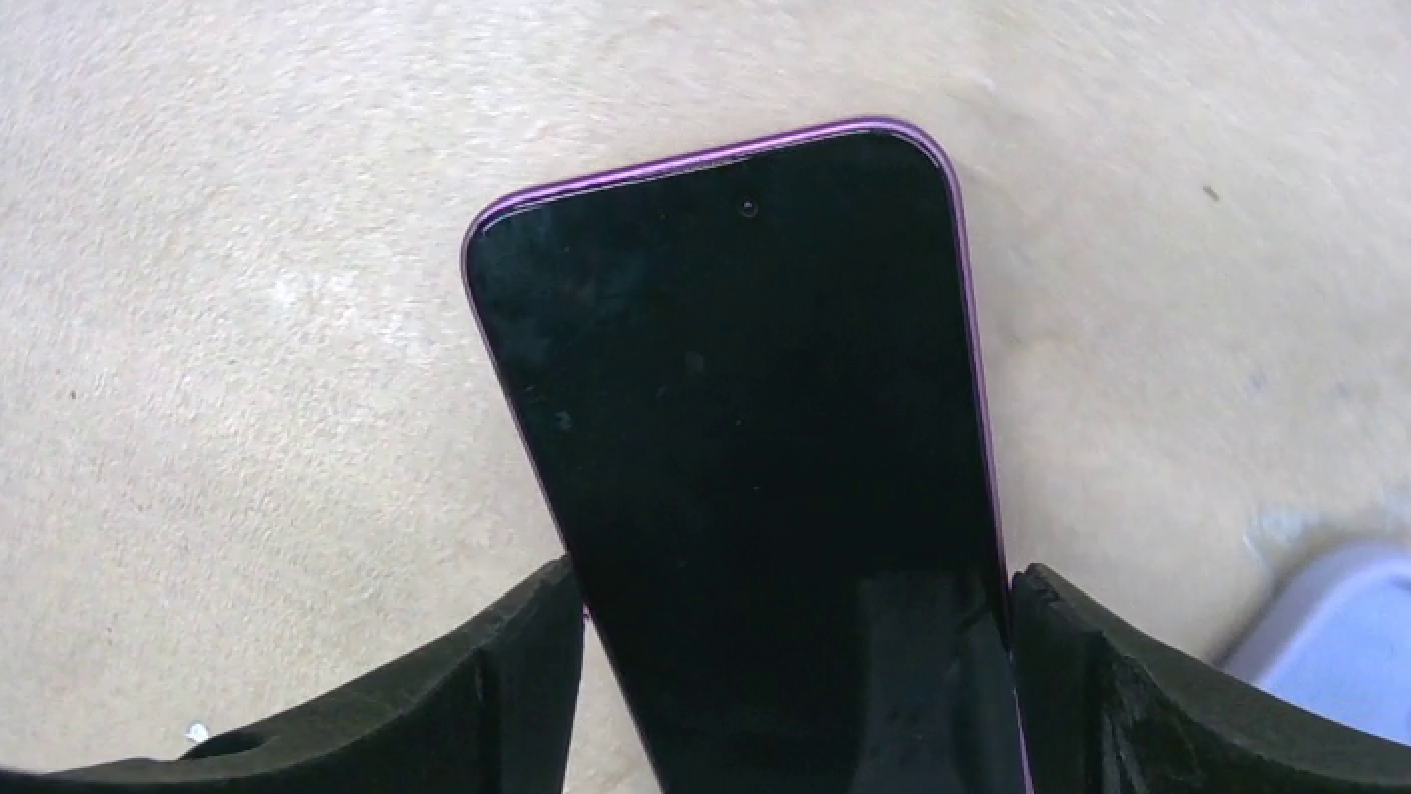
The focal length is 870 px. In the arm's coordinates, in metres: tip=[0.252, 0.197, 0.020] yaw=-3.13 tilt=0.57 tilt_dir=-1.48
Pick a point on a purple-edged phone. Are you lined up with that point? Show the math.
Purple-edged phone: at (746, 460)
Where the gripper would land: (800, 582)
Gap right in the picture ≈ -0.008 m
Gap up in the picture ≈ 0.024 m
Picture right, in the arm's axes = (cos(yaw), sin(yaw)) = (cos(-3.13), sin(-3.13)) = (-1.000, -0.012)
Picture up, in the arm's axes = (-sin(yaw), cos(yaw)) = (0.012, -1.000)
Move = gap right · picture right + gap up · picture up = -0.008 · (-1.000, -0.012) + 0.024 · (0.012, -1.000) = (0.008, -0.024) m
New position = tip + move = (0.252, 0.197) + (0.008, -0.024) = (0.260, 0.173) m
Distance to move = √(0.008² + (-0.024)²) = 0.025 m
Lined up (within 0.02 m)? 0.025 ≥ 0.02, so no
